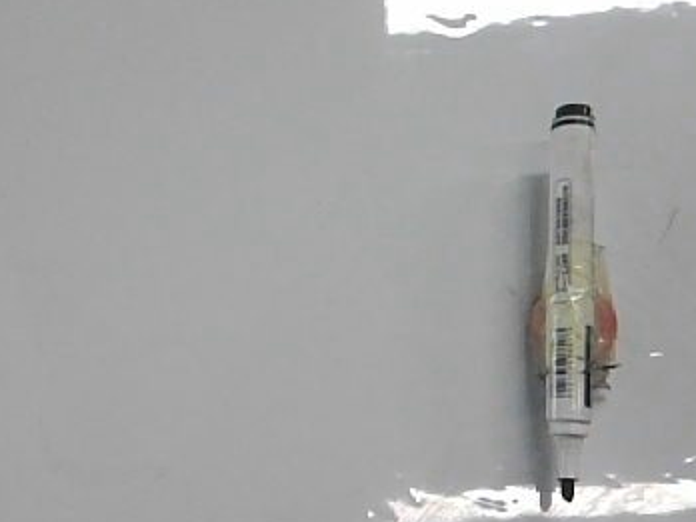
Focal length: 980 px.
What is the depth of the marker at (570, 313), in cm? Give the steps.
True size ≈ 13.7 cm
Opposite edges: (570, 105), (570, 501)
Apparent size = 501 − 105 = 396 px
Distance = focal length × true size ÷ apparent size = 980 × 13.7 ÷ 396 = 33.9 cm
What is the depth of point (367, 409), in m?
0.344
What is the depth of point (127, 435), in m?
0.341
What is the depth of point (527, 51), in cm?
37.8
